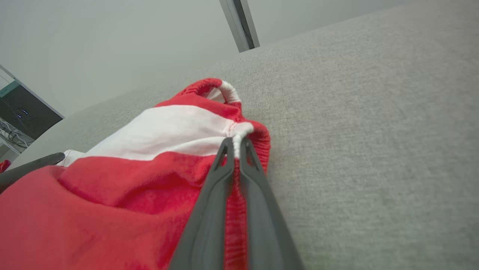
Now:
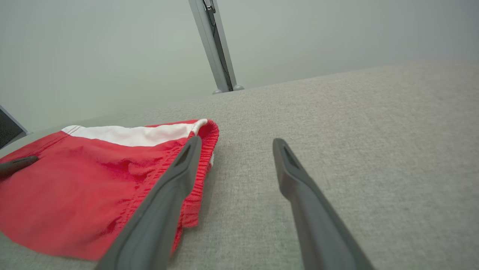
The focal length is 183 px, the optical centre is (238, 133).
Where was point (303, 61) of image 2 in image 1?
[335, 10]
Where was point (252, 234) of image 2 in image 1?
[313, 173]
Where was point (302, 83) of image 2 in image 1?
[343, 22]
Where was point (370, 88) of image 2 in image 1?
[432, 14]
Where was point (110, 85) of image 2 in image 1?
[133, 63]
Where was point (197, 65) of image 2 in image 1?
[216, 30]
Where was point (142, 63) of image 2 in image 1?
[161, 36]
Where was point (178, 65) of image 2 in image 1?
[197, 33]
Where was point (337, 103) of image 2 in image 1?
[394, 33]
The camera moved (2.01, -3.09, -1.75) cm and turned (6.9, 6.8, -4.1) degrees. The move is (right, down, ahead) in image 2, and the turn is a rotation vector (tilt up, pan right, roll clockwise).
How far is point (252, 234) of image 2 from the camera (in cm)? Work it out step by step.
Same point in image 1: (313, 173)
Lens distortion: small
Corrected for the turn = (313, 173) rotated by (-6.9, -6.8, 4.1) degrees = (287, 199)
Disparity in x = 287 − 252 = 35 px
Pixels from centre = 287 − 238 = 49 px
Depth = (focal length × move right − pixels from centre × move ahead) / disparity = (183 × 2.01 − 49 × (-1.75)) / 35 = (367.83 − (-85.75)) / 35 = 453.58 / 35 = 13.0 cm
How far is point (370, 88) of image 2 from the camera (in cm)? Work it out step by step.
Same point in image 1: (432, 14)
Lens distortion: too large to triangulate
Estimated depth ≈ 24.0 cm
